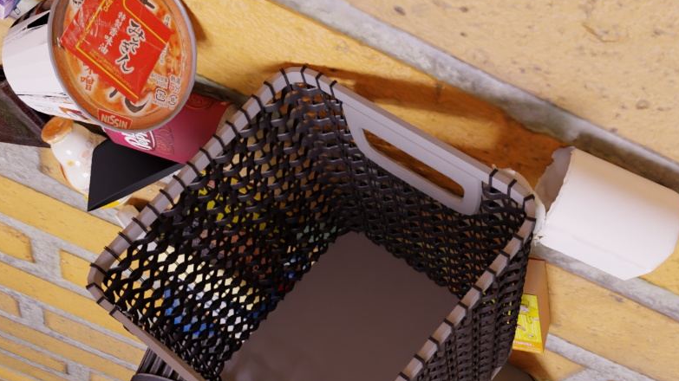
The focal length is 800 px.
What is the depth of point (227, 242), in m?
0.793
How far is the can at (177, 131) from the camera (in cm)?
70.8
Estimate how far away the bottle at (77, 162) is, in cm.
82.3
